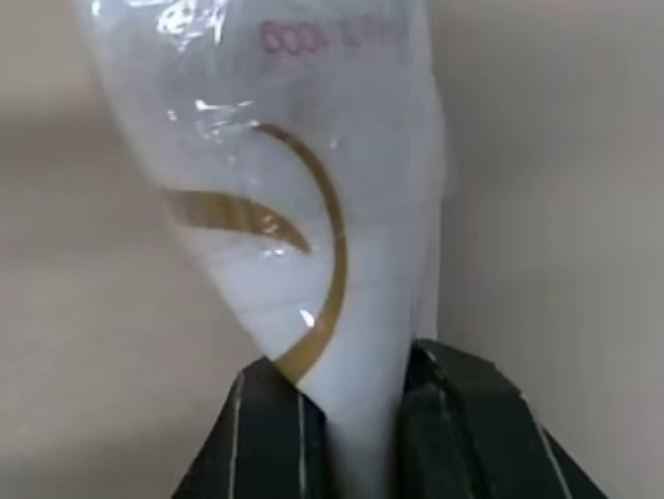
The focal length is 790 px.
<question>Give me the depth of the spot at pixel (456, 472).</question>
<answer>67 millimetres</answer>
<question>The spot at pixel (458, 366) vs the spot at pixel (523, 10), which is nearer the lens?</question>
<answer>the spot at pixel (458, 366)</answer>
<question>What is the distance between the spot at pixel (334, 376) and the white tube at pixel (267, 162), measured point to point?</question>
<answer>21 millimetres</answer>
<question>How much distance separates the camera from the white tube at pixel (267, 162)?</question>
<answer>76 millimetres</answer>
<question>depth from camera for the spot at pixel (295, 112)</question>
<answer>77 millimetres</answer>
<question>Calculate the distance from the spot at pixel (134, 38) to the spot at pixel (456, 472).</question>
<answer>53 millimetres</answer>
